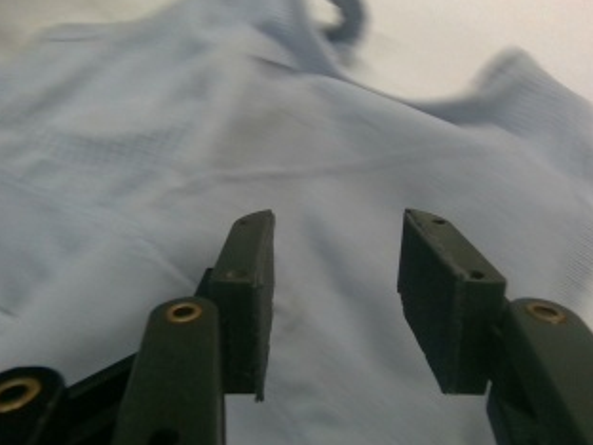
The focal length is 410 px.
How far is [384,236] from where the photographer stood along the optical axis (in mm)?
198

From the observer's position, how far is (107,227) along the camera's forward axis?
19.1cm

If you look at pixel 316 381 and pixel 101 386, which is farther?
pixel 316 381

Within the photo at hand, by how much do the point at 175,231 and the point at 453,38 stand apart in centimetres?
23.6

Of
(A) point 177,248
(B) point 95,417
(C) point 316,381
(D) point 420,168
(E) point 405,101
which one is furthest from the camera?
(E) point 405,101

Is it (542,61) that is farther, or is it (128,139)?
(542,61)

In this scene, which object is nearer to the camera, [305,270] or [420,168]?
[305,270]

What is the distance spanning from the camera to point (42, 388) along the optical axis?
55 millimetres

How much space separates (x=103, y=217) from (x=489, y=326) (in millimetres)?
177

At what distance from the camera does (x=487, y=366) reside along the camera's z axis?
0.240 ft

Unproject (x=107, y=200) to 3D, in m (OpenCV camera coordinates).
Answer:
(-0.092, -0.011, 0.202)

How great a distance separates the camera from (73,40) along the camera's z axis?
0.866ft

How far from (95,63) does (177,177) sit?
0.356ft

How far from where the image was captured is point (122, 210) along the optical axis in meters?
0.20

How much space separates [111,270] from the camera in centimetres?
17.9

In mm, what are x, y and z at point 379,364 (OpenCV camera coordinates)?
(34, 58, 170)

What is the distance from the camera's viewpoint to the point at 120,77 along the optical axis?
9.75 inches

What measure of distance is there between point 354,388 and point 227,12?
0.24 meters

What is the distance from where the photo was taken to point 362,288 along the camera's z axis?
18.6 cm

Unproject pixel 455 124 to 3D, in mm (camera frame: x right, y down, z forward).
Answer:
(90, -56, 233)

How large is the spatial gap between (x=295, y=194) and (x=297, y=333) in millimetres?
69

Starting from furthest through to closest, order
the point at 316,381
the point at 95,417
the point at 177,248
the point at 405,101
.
the point at 405,101
the point at 177,248
the point at 316,381
the point at 95,417
